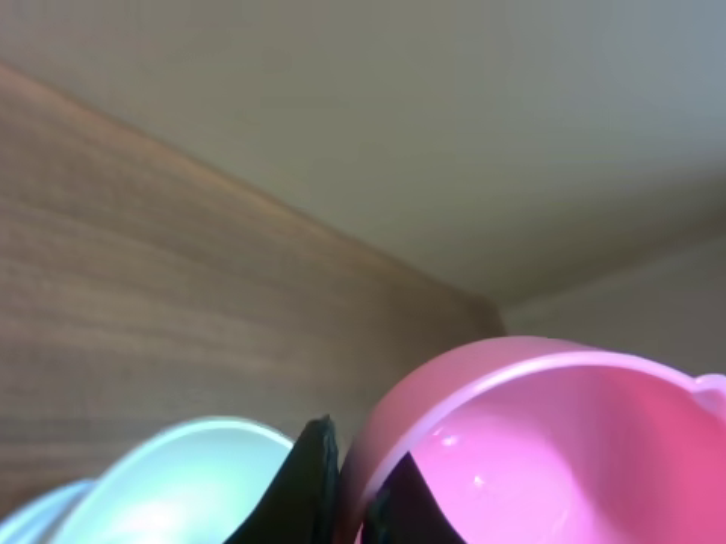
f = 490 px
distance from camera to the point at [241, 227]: 43 centimetres
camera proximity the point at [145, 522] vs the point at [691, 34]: the point at [145, 522]
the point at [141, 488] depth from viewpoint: 21 centimetres
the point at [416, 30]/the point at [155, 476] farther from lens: the point at [416, 30]
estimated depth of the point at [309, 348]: 45 centimetres
